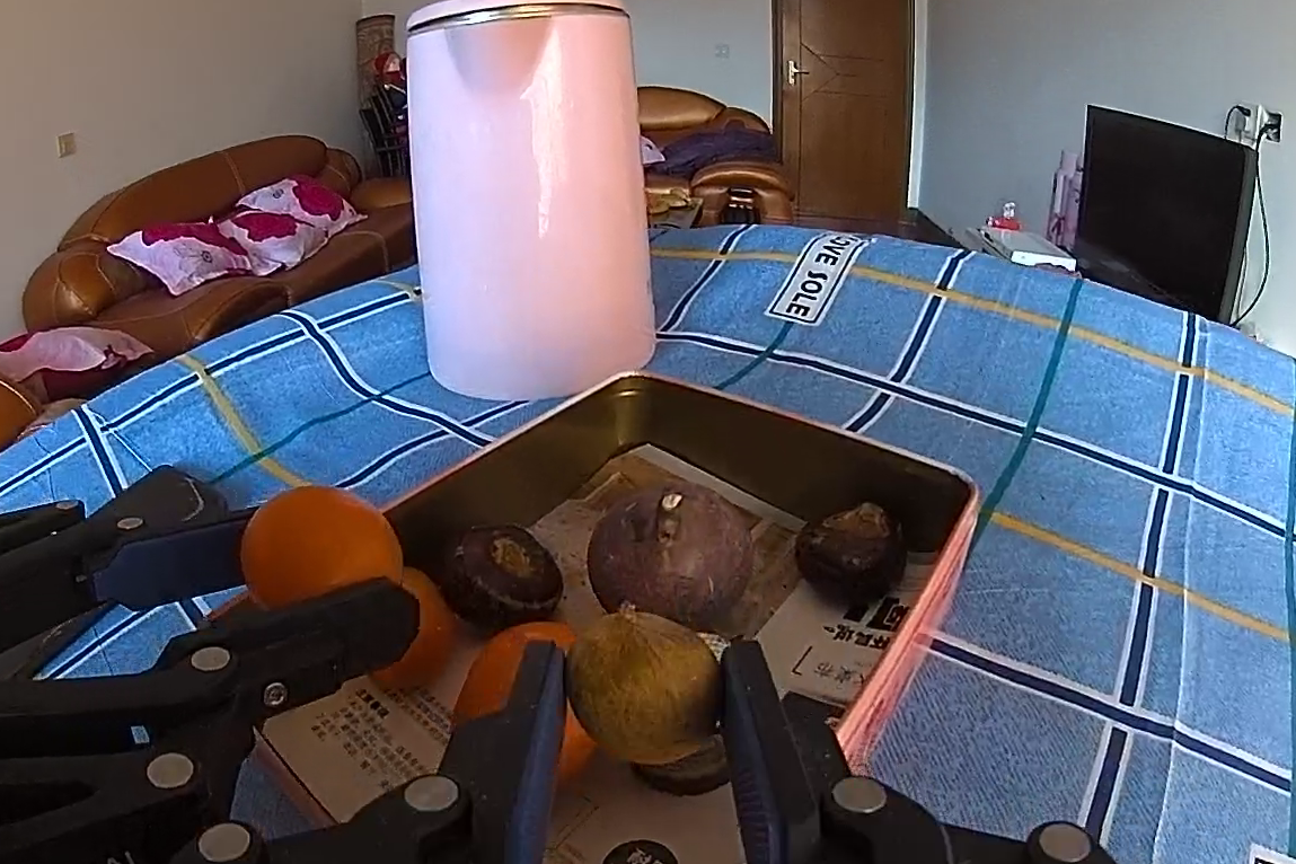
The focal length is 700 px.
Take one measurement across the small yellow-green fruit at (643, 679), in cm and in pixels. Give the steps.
Physical span ≈ 2.6 cm
Edges: (643, 611), (643, 765)
Apparent span = 765 - 611 = 154 px
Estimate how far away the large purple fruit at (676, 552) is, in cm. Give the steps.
Physical span ≈ 4.9 cm
Edges: (592, 534), (753, 570)
Apparent span = √((753 - 592)² + (570 - 534)²) = 165 px
Depth = focal length · physical span / apparent span = 700 · 4.9 / 165 = 20.8 cm
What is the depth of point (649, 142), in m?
3.263
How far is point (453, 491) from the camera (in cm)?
22.5
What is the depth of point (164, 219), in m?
2.027
